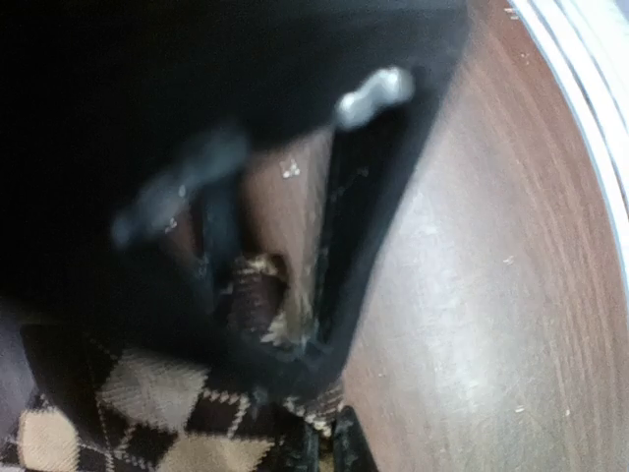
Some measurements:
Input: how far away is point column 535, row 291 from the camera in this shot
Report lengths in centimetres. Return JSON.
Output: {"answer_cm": 11.6}
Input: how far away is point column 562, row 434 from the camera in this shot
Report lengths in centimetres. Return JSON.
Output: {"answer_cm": 11.3}
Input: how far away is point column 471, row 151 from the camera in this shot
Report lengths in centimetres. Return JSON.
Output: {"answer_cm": 11.8}
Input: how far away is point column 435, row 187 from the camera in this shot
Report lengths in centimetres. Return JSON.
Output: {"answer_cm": 11.6}
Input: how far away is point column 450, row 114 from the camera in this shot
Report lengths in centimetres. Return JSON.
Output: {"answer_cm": 11.9}
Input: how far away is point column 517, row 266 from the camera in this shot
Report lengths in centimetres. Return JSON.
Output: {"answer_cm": 11.6}
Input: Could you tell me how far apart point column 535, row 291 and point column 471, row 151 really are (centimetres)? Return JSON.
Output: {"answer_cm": 6.3}
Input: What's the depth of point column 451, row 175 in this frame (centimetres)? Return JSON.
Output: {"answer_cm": 11.7}
